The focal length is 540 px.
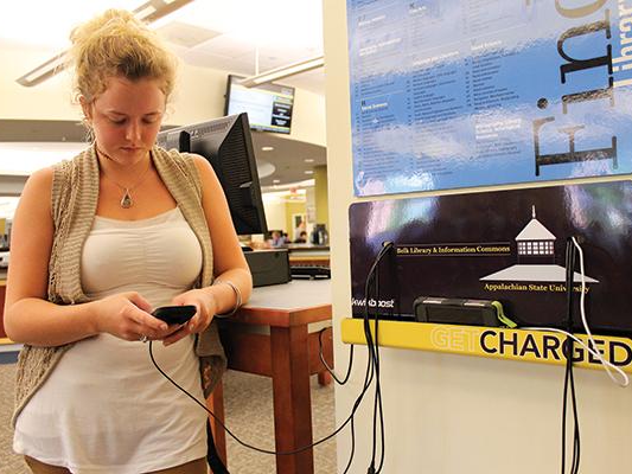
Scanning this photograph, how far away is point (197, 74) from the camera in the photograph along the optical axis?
21.5 feet

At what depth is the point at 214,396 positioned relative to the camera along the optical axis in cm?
182

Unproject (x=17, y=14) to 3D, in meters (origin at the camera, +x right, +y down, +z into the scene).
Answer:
(-2.62, -1.95, 4.80)

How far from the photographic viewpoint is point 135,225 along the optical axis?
3.48 ft

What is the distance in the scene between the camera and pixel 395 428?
1011mm

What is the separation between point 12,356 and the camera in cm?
455

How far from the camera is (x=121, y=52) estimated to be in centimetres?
100

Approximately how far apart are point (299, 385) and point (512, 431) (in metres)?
0.46

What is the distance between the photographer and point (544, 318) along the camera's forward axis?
0.77 m

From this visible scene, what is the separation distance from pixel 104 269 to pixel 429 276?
597 mm

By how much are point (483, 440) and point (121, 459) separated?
0.66 m

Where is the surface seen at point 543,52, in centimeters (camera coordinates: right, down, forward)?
(33, -27, 79)

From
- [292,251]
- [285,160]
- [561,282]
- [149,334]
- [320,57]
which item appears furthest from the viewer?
[285,160]

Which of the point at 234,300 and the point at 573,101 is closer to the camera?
the point at 573,101

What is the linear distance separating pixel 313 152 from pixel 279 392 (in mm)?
7866

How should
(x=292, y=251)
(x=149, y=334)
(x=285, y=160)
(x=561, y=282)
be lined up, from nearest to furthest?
1. (x=561, y=282)
2. (x=149, y=334)
3. (x=292, y=251)
4. (x=285, y=160)

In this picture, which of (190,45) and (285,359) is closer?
(285,359)

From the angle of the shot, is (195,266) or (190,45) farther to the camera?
(190,45)

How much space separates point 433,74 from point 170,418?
792mm

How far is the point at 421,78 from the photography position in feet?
2.98

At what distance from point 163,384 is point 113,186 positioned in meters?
0.41

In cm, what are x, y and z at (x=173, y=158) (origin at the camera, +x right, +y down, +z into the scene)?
(-31, -17, 120)

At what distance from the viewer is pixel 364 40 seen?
0.98 metres
